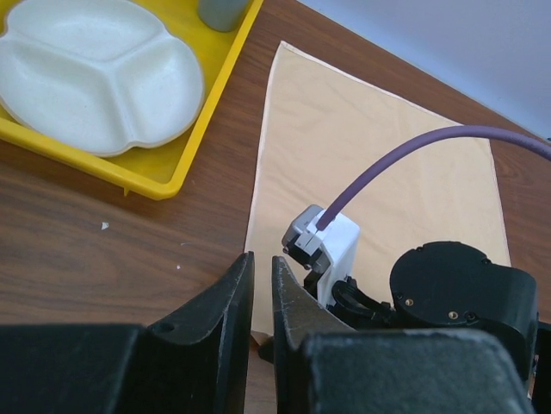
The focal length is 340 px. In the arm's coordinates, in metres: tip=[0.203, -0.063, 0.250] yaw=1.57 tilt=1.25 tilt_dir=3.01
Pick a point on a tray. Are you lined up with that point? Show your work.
Tray: pixel (153, 163)
Spot straight below the gripper: (184, 310)
Gap right in the image ~ -0.053 m
Gap up in the image ~ 0.161 m
Image right, in the arm's axes = (cos(yaw), sin(yaw)) = (cos(1.57), sin(1.57)) = (0.001, 1.000)
Image up, in the arm's axes = (-sin(yaw), cos(yaw)) = (-1.000, 0.001)
Move = gap right * image right + gap up * image up = -0.053 * (0.001, 1.000) + 0.161 * (-1.000, 0.001) = (-0.161, -0.053) m
New position = tip + move = (0.203, -0.063) + (-0.161, -0.053) = (0.042, -0.116) m
Distance to move = sqrt((-0.161)**2 + (-0.053)**2) = 0.169 m
Lined up (within 0.02 m)? 0.169 >= 0.02, so no
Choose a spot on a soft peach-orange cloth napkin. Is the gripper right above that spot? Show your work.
Soft peach-orange cloth napkin: pixel (330, 124)
Spot straight below the gripper: (184, 310)
Gap right in the image ~ 0.192 m
Gap up in the image ~ 0.287 m
Image right, in the arm's axes = (cos(yaw), sin(yaw)) = (cos(1.57), sin(1.57)) = (0.001, 1.000)
Image up, in the arm's axes = (-sin(yaw), cos(yaw)) = (-1.000, 0.001)
Move = gap right * image right + gap up * image up = 0.192 * (0.001, 1.000) + 0.287 * (-1.000, 0.001) = (-0.287, 0.192) m
New position = tip + move = (0.203, -0.063) + (-0.287, 0.192) = (-0.084, 0.129) m
Distance to move = sqrt((-0.287)**2 + 0.192**2) = 0.345 m
Lined up (within 0.02 m)? 0.345 >= 0.02, so no
